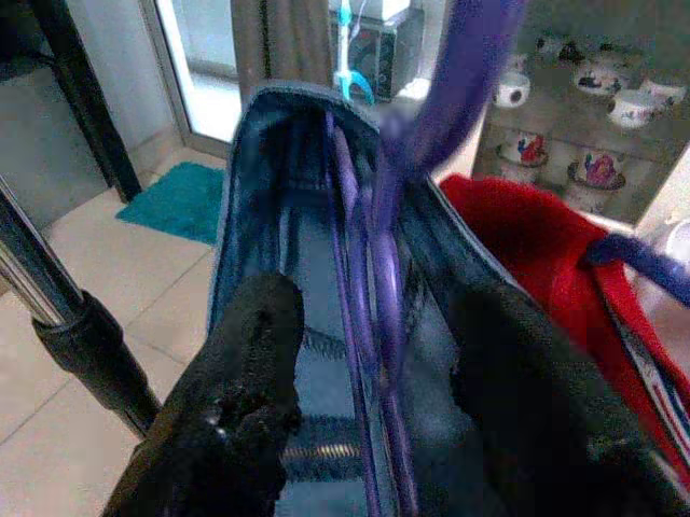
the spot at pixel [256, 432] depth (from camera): 6.2 centimeters
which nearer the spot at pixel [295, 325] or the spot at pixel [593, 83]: the spot at pixel [295, 325]
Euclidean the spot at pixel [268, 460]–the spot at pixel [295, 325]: 2.6 centimeters
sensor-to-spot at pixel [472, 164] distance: 66.1 centimeters
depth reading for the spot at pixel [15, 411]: 88.7 centimeters
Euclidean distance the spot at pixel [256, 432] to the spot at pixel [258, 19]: 98.3 centimeters
